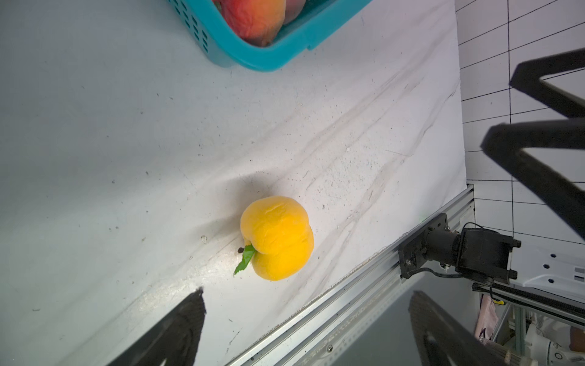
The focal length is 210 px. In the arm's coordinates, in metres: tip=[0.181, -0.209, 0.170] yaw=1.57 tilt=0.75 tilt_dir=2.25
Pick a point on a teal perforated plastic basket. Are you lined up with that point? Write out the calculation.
Teal perforated plastic basket: pixel (324, 16)
Spot straight below the gripper: (215, 230)
Error right in the image ≈ 0.054 m
Error up in the image ≈ 0.167 m
Image right, in the arm's axes = (cos(yaw), sin(yaw)) = (cos(1.57), sin(1.57)) = (0.001, 1.000)
Image up, in the arm's axes = (-sin(yaw), cos(yaw)) = (-1.000, 0.001)
Move = error right · image right + error up · image up = 0.054 · (0.001, 1.000) + 0.167 · (-1.000, 0.001) = (-0.167, 0.054) m
Target = tip + move = (0.181, -0.209) + (-0.167, 0.054) = (0.014, -0.155) m
Distance to move = √((-0.167)² + 0.054²) = 0.176 m
Lined up (within 0.02 m)? 0.176 ≥ 0.02, so no
